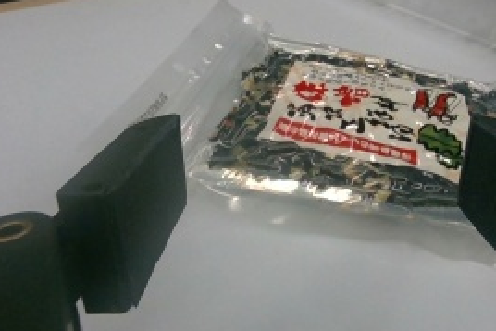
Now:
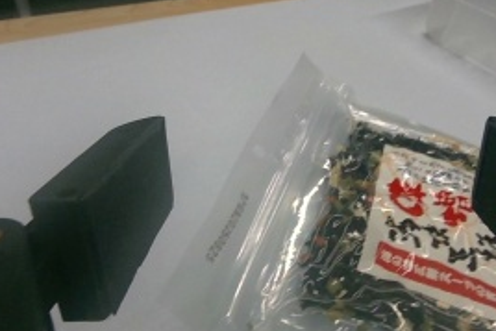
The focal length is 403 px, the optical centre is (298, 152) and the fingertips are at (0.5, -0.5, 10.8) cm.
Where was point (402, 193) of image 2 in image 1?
[306, 88]
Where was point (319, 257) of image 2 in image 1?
[227, 133]
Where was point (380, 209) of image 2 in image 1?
[283, 99]
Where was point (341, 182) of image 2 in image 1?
[253, 86]
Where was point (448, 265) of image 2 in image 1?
[339, 130]
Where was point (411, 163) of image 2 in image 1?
[317, 70]
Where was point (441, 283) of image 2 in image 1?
[331, 142]
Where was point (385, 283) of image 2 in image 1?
[280, 144]
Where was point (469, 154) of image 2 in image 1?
[371, 62]
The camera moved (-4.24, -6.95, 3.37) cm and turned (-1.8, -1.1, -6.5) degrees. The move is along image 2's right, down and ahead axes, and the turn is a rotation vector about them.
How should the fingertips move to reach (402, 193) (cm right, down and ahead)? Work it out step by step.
In image 1: (306, 88)
Lens distortion: small
Without the rotation = (306, 88) rotated by (1.8, 1.1, 6.5) degrees = (322, 77)
Disparity in y = 77 - 193 = -116 px
Pixels from centre = 77 - 152 = -75 px
Depth = (focal length * move down - pixels from centre * move ahead) / disparity = (403 * (-6.95) - (-75) * 3.37) / (-116) = (-2800.85 - (-252.75)) / (-116) = -2548.1 / (-116) = 22.0 cm
Right of the camera = (x - centre x) * depth / focal length = (402 - 298) * 22.0 / 403 = 5.7 cm
Down from the camera = (y - centre y) * depth / focal length = (193 - 152) * 22.0 / 403 = 2.2 cm
From the fingertips = (right, down, depth) - fingertips = (5.7, 2.2, 22.0) - (0.5, -0.5, 10.8) = (5.2, 2.7, 11.2) cm
Would the fingertips close on that exact spot? no
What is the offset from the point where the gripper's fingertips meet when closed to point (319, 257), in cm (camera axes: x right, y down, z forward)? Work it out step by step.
In image 1: (227, 133)
Lens distortion: small
Without the rotation = (227, 133) rotated by (1.8, 1.1, 6.5) degrees = (238, 113)
Disparity in y = 113 - 257 = -144 px
Pixels from centre = 113 - 152 = -39 px
Depth = (focal length * move down - pixels from centre * move ahead) / disparity = (403 * (-6.95) - (-39) * 3.37) / (-144) = (-2800.85 - (-131.43)) / (-144) = -2669.42 / (-144) = 18.5 cm
Right of the camera = (x - centre x) * depth / focal length = (319 - 298) * 18.5 / 403 = 1.0 cm
Down from the camera = (y - centre y) * depth / focal length = (257 - 152) * 18.5 / 403 = 4.8 cm
From the fingertips = (right, down, depth) - fingertips = (1.0, 4.8, 18.5) - (0.5, -0.5, 10.8) = (0.5, 5.3, 7.7) cm
Would the fingertips close on that exact spot? no
